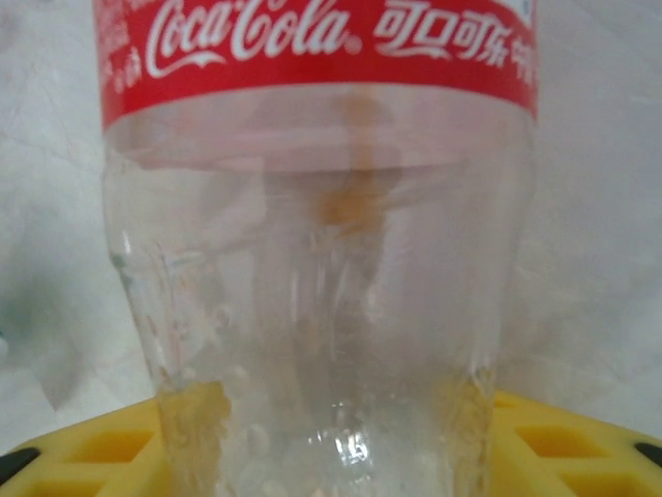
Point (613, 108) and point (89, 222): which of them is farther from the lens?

point (89, 222)

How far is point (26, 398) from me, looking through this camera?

126 millimeters

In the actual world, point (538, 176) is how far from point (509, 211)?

10 millimeters

